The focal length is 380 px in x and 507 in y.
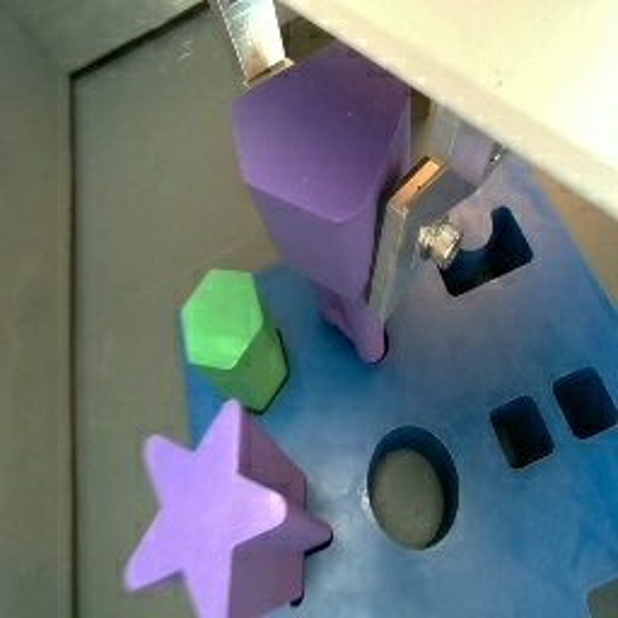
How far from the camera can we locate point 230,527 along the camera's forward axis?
0.313ft

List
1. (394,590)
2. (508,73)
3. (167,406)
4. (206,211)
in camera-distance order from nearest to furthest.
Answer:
(508,73) → (394,590) → (167,406) → (206,211)

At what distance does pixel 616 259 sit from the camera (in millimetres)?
252

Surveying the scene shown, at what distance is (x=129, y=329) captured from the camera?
303mm

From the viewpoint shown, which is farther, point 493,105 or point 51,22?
point 51,22

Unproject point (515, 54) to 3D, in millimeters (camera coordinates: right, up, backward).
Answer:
(36, 32, -62)

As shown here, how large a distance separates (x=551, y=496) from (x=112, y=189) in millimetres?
381

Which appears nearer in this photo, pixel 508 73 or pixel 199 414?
pixel 508 73

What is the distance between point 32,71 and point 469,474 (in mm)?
491

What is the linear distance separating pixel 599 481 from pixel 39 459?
33.0 cm

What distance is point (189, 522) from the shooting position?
98 millimetres

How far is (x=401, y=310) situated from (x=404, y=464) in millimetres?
74

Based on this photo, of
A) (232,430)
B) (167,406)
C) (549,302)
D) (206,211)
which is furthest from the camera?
(206,211)

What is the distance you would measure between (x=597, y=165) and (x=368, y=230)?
0.064 m

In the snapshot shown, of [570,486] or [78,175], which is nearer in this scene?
[570,486]

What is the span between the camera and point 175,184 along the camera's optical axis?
0.346 meters

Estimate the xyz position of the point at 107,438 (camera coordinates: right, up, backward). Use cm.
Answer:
(-14.2, -7.0, -27.5)

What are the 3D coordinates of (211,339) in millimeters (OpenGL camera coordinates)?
(-41, -9, -171)

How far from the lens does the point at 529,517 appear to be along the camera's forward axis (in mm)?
170

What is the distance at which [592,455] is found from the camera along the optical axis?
0.571 feet

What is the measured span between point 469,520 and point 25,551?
26.1 cm

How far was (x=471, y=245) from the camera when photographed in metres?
0.218

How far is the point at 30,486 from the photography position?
0.249 m
